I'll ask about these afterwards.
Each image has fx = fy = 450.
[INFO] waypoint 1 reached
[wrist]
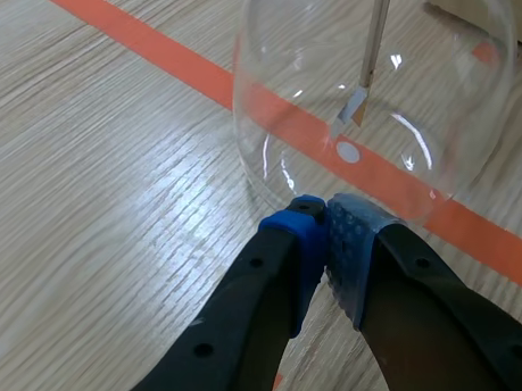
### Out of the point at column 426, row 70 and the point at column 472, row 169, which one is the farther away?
The point at column 426, row 70.

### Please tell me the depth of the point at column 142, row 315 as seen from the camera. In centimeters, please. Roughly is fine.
About 16 centimetres.

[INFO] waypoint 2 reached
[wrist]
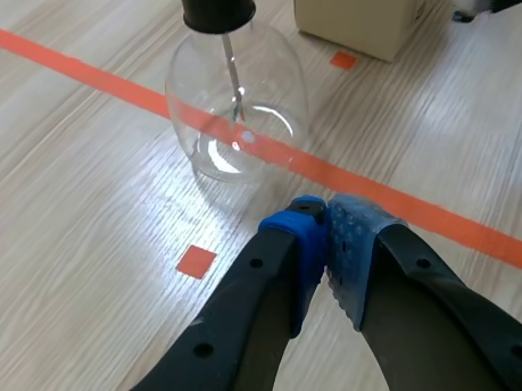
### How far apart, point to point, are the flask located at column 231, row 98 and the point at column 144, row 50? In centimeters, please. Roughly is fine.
About 19 centimetres.

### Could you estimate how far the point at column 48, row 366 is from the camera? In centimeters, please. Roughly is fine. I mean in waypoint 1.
About 15 centimetres.

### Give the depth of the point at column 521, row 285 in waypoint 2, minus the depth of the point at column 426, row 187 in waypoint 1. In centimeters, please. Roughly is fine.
7 centimetres.

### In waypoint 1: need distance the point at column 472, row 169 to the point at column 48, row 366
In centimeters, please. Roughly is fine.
About 18 centimetres.

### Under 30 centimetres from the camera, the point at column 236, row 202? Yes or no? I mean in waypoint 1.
Yes.

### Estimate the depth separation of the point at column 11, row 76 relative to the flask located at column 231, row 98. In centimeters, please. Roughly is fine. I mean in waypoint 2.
About 14 centimetres.

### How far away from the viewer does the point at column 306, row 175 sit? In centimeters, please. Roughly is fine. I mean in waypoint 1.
About 19 centimetres.

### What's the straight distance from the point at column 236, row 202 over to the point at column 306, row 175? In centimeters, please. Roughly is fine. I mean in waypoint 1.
About 3 centimetres.

